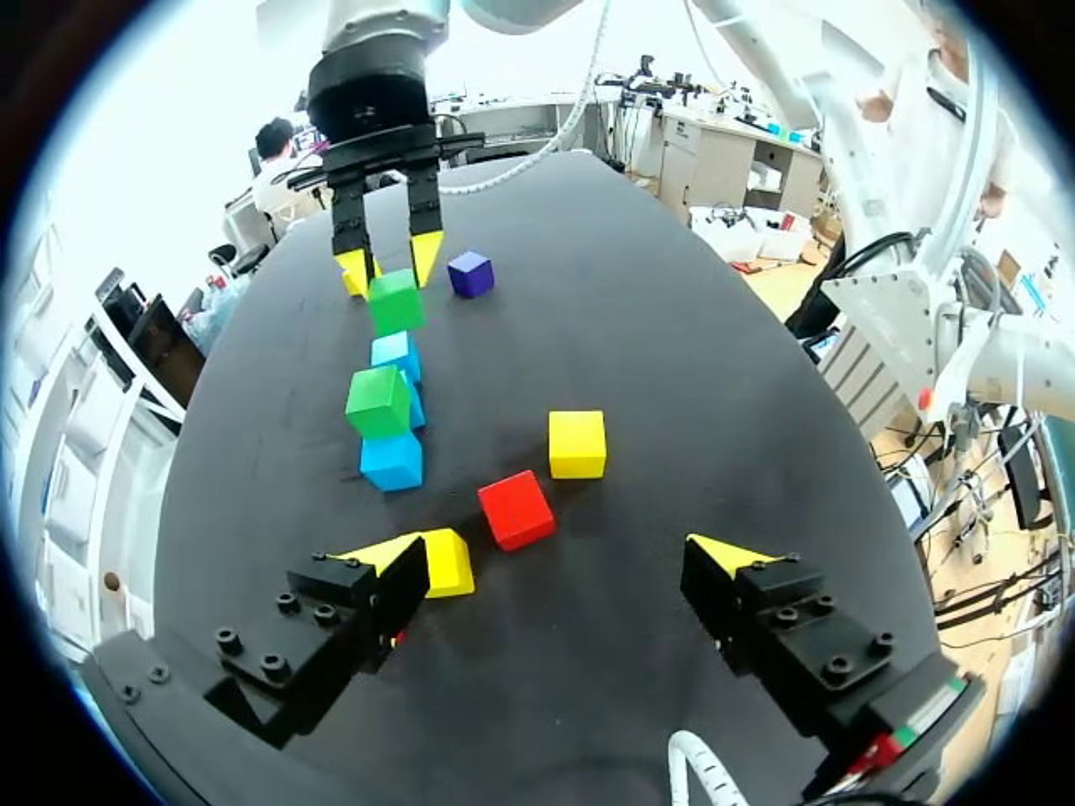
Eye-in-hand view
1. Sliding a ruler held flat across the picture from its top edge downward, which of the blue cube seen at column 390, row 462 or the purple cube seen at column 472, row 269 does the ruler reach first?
the purple cube
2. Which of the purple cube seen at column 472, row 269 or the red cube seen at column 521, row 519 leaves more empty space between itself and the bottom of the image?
the purple cube
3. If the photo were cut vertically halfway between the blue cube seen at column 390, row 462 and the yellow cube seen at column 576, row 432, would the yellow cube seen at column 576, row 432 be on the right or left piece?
right
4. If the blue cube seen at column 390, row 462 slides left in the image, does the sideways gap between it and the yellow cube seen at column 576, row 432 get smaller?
no
